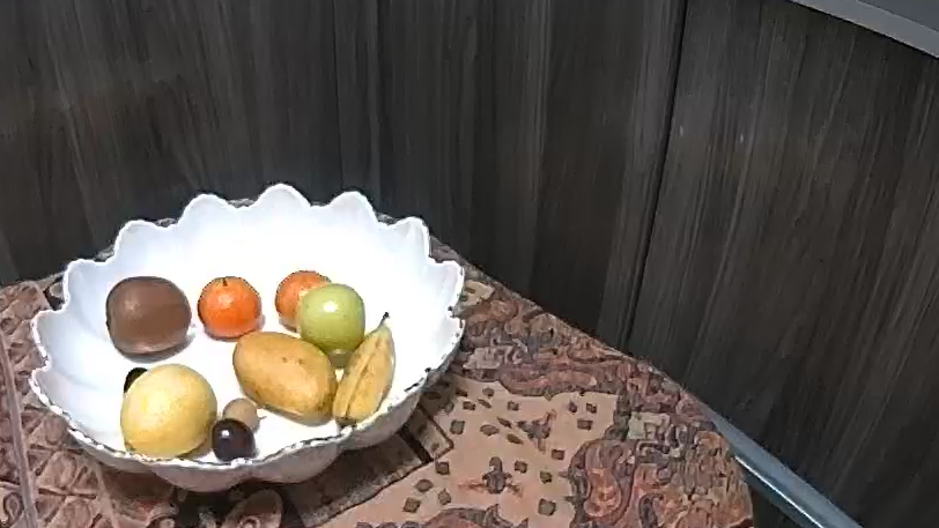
Question: Would a person facing the camera need to reach to their left to get the small tan fruit @ 286,373?
Answer: no

Question: Would the small tan fruit @ 286,373 appear on the right or left if this photo were shown unmirrored?
Answer: left

